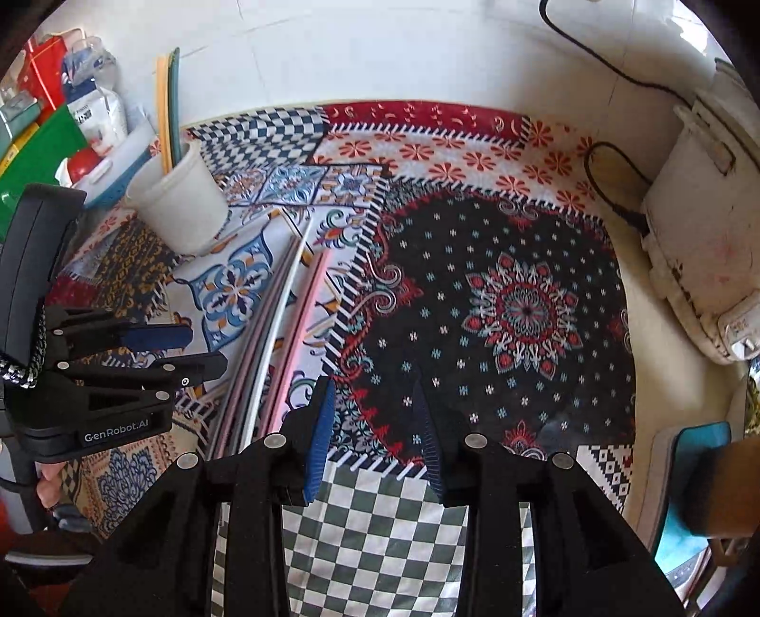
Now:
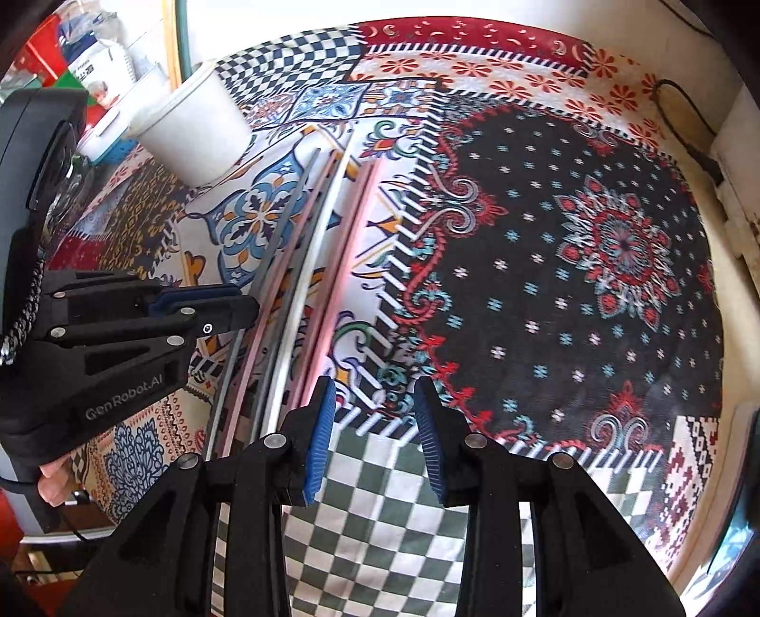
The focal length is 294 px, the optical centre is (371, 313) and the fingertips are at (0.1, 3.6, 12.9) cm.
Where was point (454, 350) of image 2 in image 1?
[374, 399]
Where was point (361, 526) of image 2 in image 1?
[329, 550]
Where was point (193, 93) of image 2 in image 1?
[183, 179]
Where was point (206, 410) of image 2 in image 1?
[194, 441]
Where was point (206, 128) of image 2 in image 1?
[192, 209]
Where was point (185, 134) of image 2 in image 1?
[176, 214]
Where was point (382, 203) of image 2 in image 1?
[328, 287]
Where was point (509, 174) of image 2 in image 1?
[430, 259]
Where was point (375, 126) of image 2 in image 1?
[327, 215]
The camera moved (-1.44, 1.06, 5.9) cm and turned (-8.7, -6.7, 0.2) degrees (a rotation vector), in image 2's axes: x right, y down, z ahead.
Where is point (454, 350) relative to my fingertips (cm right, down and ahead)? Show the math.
Same point in image 1: (374, 399)
Lens distortion: small
With the camera's turn undone = (374, 399) rotated by (8.7, 6.7, -0.2) degrees = (408, 353)
Shift in x = 408 − 454 = -46 px
Pixels from centre = 408 − 371 = 37 px
Depth = (focal length × move right − pixels from centre × move ahead) ÷ shift = (294 × (-1.44) − 37 × 5.9) ÷ (-46) = (-423.36 − 218.3) ÷ (-46) = -641.66 ÷ (-46) = 13.9 cm
Right of the camera ≈ 4.1 cm
Down from the camera ≈ 1.8 cm
From the fingertips = (right, down, depth) − fingertips = (4.1, 1.8, 13.9) − (0.1, 3.6, 12.9) = (4.0, -1.8, 1.0) cm
Would the fingertips close on that exact spot? maybe
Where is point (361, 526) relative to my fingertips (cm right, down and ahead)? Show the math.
Same point in image 1: (329, 550)
Lens distortion: too large to triangulate
Estimated depth ≈ 11.7 cm
Right of the camera ≈ -0.5 cm
Down from the camera ≈ 10.5 cm
From the fingertips = (right, down, depth) − fingertips = (-0.5, 10.5, 11.7) − (0.1, 3.6, 12.9) = (-0.6, 6.9, -1.2) cm
Would the fingertips close on that exact spot? no
